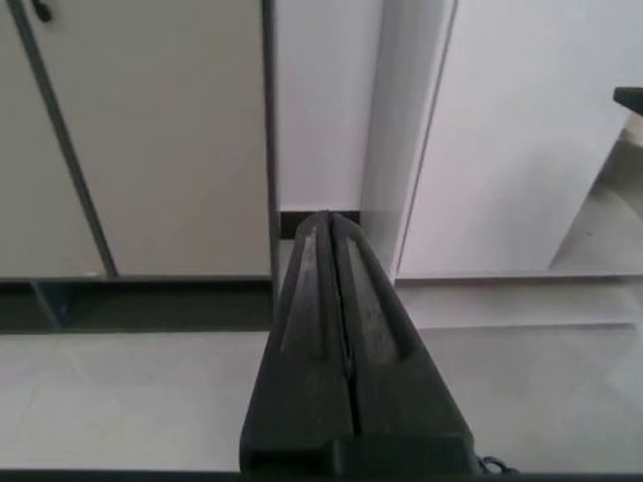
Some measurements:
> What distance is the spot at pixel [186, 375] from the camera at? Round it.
Looks like 69 cm.
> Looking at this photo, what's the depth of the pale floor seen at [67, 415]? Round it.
62 cm from the camera.
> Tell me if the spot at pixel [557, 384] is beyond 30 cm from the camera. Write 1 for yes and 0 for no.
1
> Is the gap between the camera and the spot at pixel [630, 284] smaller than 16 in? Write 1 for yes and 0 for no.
0
